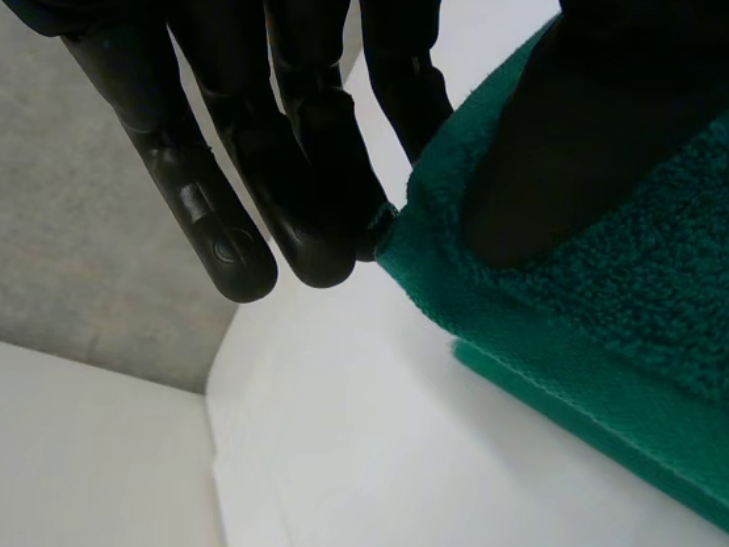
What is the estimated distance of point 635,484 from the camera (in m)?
0.163

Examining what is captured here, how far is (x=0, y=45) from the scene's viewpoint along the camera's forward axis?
1.645ft

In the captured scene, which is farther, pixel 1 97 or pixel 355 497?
pixel 1 97

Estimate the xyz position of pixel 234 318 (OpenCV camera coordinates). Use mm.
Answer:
(-163, 57, 651)

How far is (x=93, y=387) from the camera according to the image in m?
0.558

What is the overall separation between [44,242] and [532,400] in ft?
1.791

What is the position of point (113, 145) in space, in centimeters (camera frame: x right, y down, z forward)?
(-26.5, -13.5, 55.7)

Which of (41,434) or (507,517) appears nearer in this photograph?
(507,517)

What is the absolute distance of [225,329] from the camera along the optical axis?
0.657 m

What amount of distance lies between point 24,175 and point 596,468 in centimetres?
58.3

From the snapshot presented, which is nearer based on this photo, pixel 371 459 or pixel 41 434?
pixel 371 459

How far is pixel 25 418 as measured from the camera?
1.506 feet

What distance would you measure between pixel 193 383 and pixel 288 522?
0.360 metres

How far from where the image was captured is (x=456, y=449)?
0.774 feet

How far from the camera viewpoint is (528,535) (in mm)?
188

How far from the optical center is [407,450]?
0.264 metres

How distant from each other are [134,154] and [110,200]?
2.23 inches

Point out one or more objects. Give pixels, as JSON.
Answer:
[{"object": "towel", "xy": [669, 314]}]
